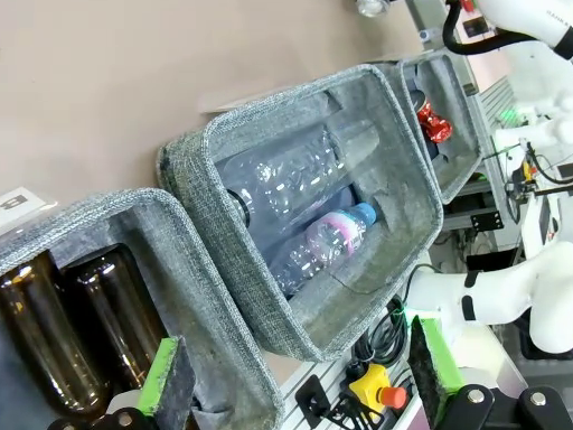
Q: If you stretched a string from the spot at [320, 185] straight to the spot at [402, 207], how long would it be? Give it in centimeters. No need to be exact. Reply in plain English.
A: The vector from the spot at [320, 185] to the spot at [402, 207] has a length of 12 centimeters.
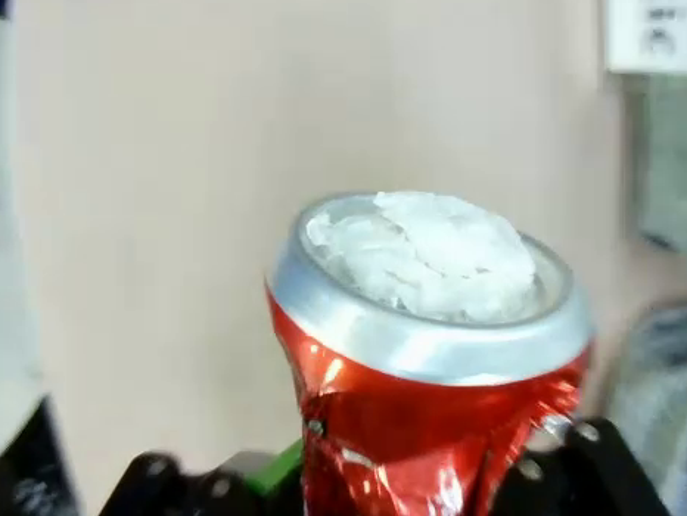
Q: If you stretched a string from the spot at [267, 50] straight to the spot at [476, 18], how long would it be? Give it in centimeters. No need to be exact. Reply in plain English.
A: The vector from the spot at [267, 50] to the spot at [476, 18] has a length of 10 centimeters.
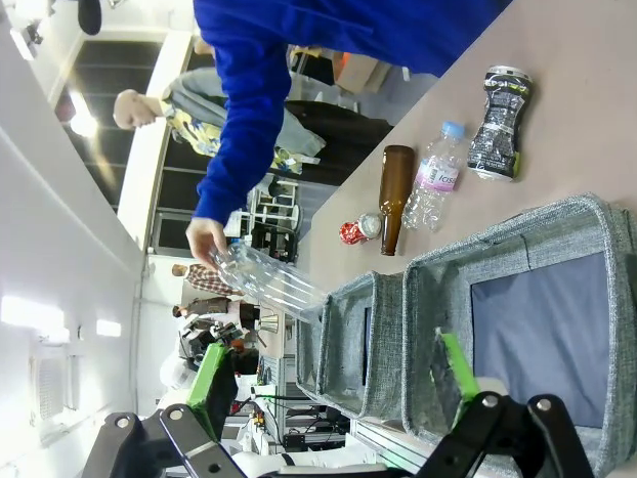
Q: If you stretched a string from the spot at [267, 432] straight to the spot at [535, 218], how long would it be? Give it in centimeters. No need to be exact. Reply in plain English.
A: The vector from the spot at [267, 432] to the spot at [535, 218] has a length of 236 centimeters.
